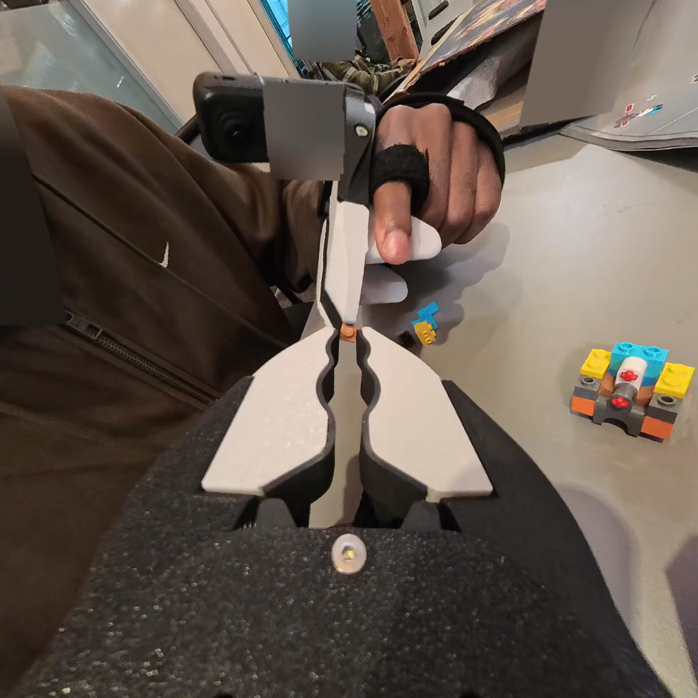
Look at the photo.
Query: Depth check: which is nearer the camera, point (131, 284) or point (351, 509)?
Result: point (351, 509)
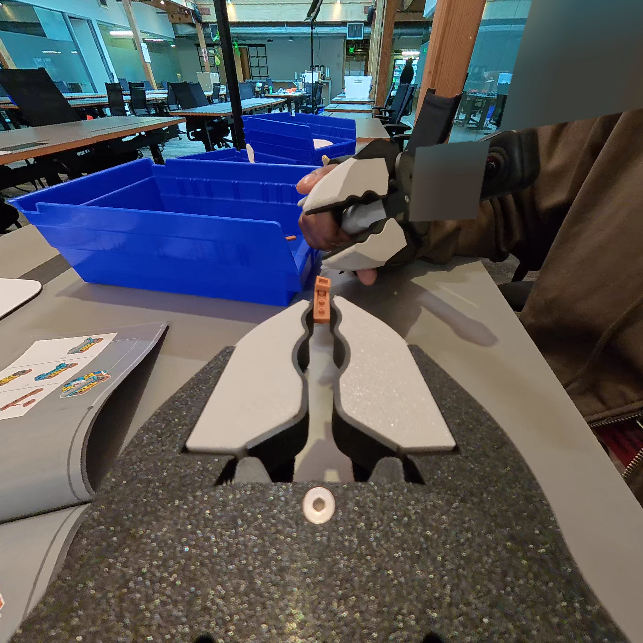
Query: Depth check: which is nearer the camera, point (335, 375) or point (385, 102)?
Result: point (335, 375)
